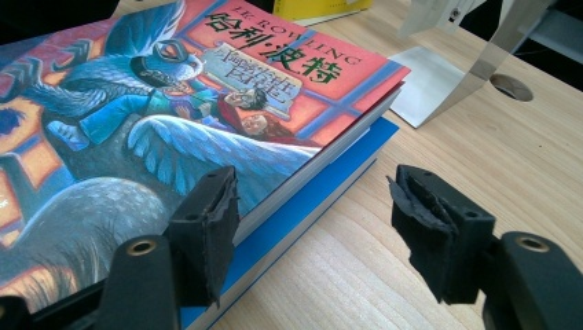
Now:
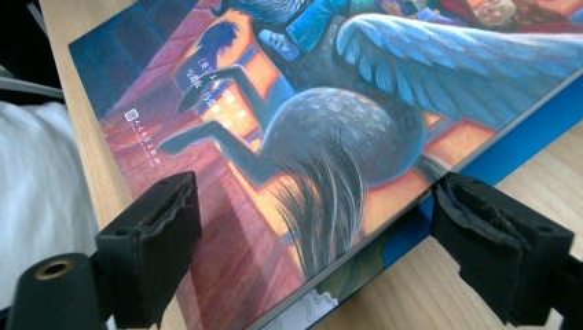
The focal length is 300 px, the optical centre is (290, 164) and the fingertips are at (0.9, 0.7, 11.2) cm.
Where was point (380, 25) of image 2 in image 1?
[170, 125]
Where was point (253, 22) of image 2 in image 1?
[44, 113]
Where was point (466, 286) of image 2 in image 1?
out of view
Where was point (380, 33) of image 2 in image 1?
[169, 132]
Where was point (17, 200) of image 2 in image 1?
out of view
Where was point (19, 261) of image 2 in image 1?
out of view
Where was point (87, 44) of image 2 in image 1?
out of view
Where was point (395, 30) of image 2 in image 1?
[182, 131]
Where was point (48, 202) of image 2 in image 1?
out of view
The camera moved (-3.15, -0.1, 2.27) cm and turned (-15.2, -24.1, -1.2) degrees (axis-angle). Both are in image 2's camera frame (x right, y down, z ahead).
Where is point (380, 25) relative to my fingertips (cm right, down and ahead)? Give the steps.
Match in image 1: (170, 125)
Lens distortion: small
Corrected for the turn = (170, 125) rotated by (15.2, 24.1, 1.2) degrees = (301, 43)
Parallax in x = 301 - 380 = -79 px
Pixels from centre = 301 - 290 = 11 px
Depth = (focal length · move right - pixels from centre · move ahead) / parallax = (300 · (-3.15) - 11 · 2.27) / (-79) = (-945 - 24.97) / (-79) = -969.97 / (-79) = 12.3 cm
Right of the camera = (x - centre x) · depth / focal length = (380 - 290) · 12.3 / 300 = 3.7 cm
Down from the camera = (y - centre y) · depth / focal length = (25 - 164) · 12.3 / 300 = -5.7 cm
Offset = (right, down, depth) - fingertips = (3.7, -5.7, 12.3) - (0.9, 0.7, 11.2) = (2.8, -6.4, 1.1) cm
Between the fingers? no
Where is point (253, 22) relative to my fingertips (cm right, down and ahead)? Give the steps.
Match in image 1: (44, 113)
Lens distortion: small
Corrected for the turn = (44, 113) rotated by (15.2, 24.1, 1.2) degrees = (200, 41)
Parallax in x = 200 - 253 = -53 px
Pixels from centre = 200 - 290 = -90 px
Depth = (focal length · move right - pixels from centre · move ahead) / parallax = (300 · (-3.15) - (-90) · 2.27) / (-53) = (-945 - (-204.3)) / (-53) = -740.7 / (-53) = 14.0 cm
Right of the camera = (x - centre x) · depth / focal length = (253 - 290) · 14.0 / 300 = -1.7 cm
Down from the camera = (y - centre y) · depth / focal length = (22 - 164) · 14.0 / 300 = -6.6 cm
Offset = (right, down, depth) - fingertips = (-1.7, -6.6, 14.0) - (0.9, 0.7, 11.2) = (-2.6, -7.3, 2.8) cm
Between the fingers? no
